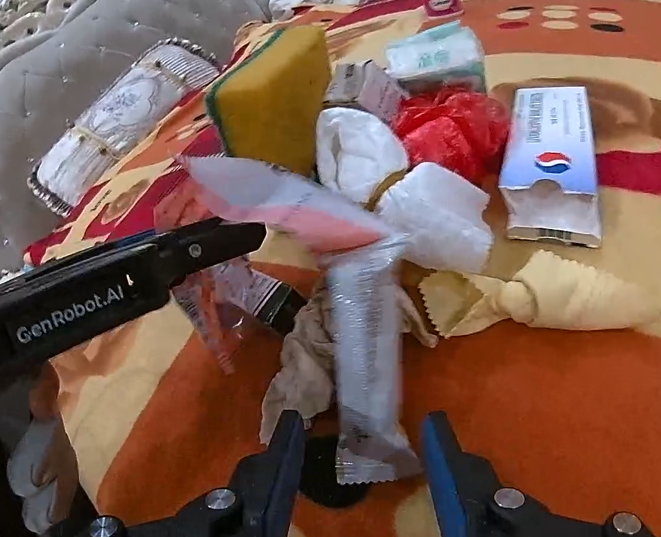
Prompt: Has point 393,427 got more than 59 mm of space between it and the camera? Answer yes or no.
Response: Yes.

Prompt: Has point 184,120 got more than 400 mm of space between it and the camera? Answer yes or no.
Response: Yes.

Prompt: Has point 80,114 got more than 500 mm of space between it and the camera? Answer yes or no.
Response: Yes.

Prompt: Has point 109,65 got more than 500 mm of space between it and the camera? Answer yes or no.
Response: Yes.

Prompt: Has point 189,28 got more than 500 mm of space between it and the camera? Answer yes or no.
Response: Yes.

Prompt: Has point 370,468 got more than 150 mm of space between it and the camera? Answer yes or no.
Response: No.

